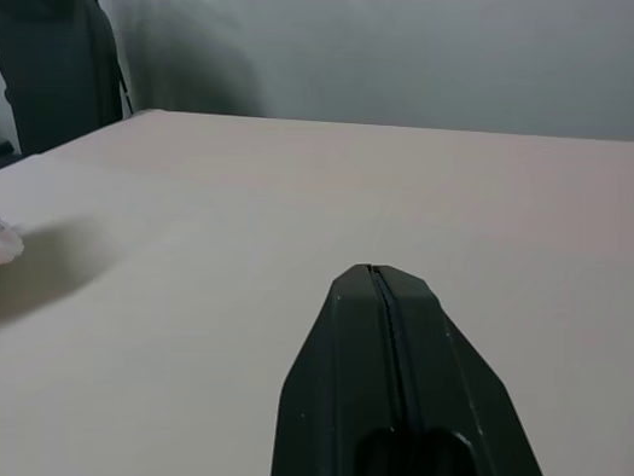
- Work out which of pixel (350,317) and pixel (53,302) is closer to the camera. Format: JSON
- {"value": "pixel (350,317)"}
- Figure out whether pixel (394,90) or pixel (402,428) is nearer the camera. Format: JSON
- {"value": "pixel (402,428)"}
- How far back from the lens is pixel (407,337), in cm? Format: JSON
- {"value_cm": 6.9}
- What's the depth of pixel (109,79) in this frame, in cm? Format: JSON
- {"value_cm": 85.9}
- Determine the distance from pixel (109,79) to pixel (402,428). In cm, please. Format: JSON
- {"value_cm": 94.1}
- Range to pixel (426,50), in cm? Format: JSON
- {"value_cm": 79.0}
- Estimate how far pixel (53,302) lies from pixel (426,50) in the physical scene. In cm, please. Format: JSON
- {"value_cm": 68.6}
